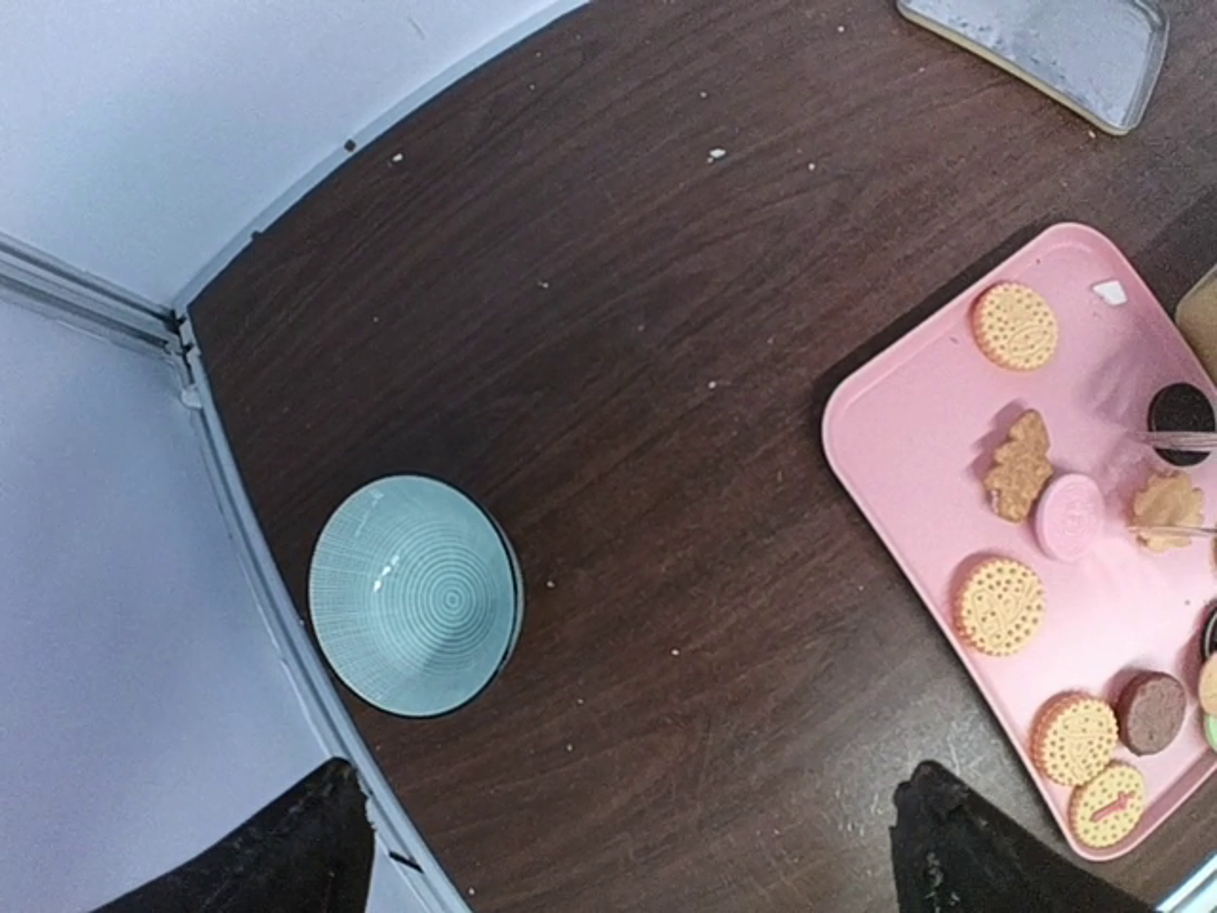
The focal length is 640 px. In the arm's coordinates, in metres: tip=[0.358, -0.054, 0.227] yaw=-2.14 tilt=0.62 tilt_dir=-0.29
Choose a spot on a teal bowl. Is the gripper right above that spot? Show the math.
Teal bowl: at (415, 584)
Going straight down, the gripper lands at: (718, 658)
Error right in the image: about -0.149 m
Error up in the image: about 0.034 m
Image right, in the arm's axes = (cos(yaw), sin(yaw)) = (cos(-2.14), sin(-2.14)) = (-0.539, -0.842)
Image up, in the arm's axes = (-sin(yaw), cos(yaw)) = (0.842, -0.539)
Move = error right * image right + error up * image up = -0.149 * (-0.539, -0.842) + 0.034 * (0.842, -0.539) = (0.109, 0.107) m
Goal = tip + move = (0.358, -0.054) + (0.109, 0.107) = (0.467, 0.053) m
Distance to move = sqrt(0.109^2 + 0.107^2) = 0.153 m
Lined up (within 0.02 m)? 0.153 >= 0.02, so no
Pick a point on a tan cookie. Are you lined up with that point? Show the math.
Tan cookie: at (1016, 331)
Going straight down, the gripper lands at: (718, 658)
Error right in the image: about 0.161 m
Error up in the image: about 0.157 m
Image right, in the arm's axes = (cos(yaw), sin(yaw)) = (cos(-2.14), sin(-2.14)) = (-0.539, -0.842)
Image up, in the arm's axes = (-sin(yaw), cos(yaw)) = (0.842, -0.539)
Move = error right * image right + error up * image up = 0.161 * (-0.539, -0.842) + 0.157 * (0.842, -0.539) = (0.045, -0.220) m
Goal = tip + move = (0.358, -0.054) + (0.045, -0.220) = (0.403, -0.274) m
Distance to move = sqrt(0.045^2 + (-0.220)^2) = 0.225 m
Lined up (within 0.02 m)? 0.225 >= 0.02, so no
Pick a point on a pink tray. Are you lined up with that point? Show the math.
Pink tray: at (915, 427)
Going straight down, the gripper lands at: (718, 658)
Error right in the image: about 0.101 m
Error up in the image: about 0.111 m
Image right, in the arm's axes = (cos(yaw), sin(yaw)) = (cos(-2.14), sin(-2.14)) = (-0.539, -0.842)
Image up, in the arm's axes = (-sin(yaw), cos(yaw)) = (0.842, -0.539)
Move = error right * image right + error up * image up = 0.101 * (-0.539, -0.842) + 0.111 * (0.842, -0.539) = (0.039, -0.145) m
Goal = tip + move = (0.358, -0.054) + (0.039, -0.145) = (0.397, -0.199) m
Distance to move = sqrt(0.039^2 + (-0.145)^2) = 0.150 m
Lined up (within 0.02 m)? 0.150 >= 0.02, so no
